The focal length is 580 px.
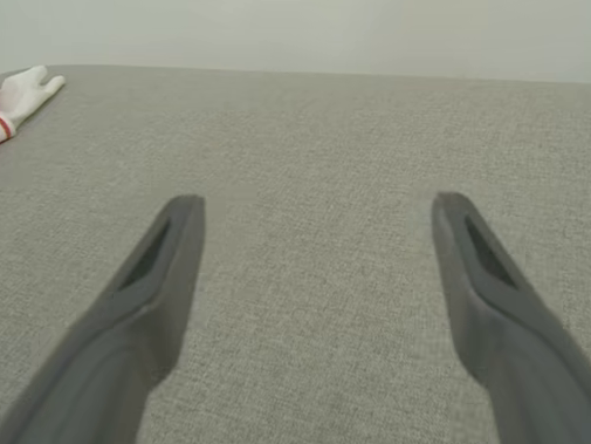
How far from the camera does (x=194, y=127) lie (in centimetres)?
36.4

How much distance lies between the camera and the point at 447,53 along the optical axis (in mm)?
534

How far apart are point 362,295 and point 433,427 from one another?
0.057 metres

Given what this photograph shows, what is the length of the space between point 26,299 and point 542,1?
1.477 ft

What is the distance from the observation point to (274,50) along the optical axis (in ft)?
2.017

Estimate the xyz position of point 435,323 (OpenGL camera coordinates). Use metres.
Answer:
(0.051, -0.036, -0.210)

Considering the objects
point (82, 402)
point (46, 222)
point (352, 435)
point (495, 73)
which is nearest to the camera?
point (82, 402)

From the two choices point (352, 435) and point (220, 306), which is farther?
point (220, 306)

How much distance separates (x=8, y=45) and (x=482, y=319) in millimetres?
863

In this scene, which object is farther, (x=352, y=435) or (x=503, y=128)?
(x=503, y=128)

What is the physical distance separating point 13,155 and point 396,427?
0.306m

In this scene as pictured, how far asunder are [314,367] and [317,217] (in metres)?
0.079

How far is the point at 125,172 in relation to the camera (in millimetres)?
328

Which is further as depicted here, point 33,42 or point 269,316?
point 33,42

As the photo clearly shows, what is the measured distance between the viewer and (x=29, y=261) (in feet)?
0.927

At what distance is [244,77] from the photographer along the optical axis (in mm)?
434

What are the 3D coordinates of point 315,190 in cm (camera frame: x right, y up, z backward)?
(1.0, 1.6, -28.3)

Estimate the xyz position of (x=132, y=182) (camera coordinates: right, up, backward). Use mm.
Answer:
(-88, 22, -320)

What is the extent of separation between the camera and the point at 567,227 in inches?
9.23

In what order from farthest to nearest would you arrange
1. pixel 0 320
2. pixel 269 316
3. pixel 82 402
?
pixel 0 320, pixel 269 316, pixel 82 402

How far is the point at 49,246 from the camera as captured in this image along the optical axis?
288mm

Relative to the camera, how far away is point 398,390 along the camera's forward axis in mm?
194

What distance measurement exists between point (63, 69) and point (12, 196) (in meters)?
0.233
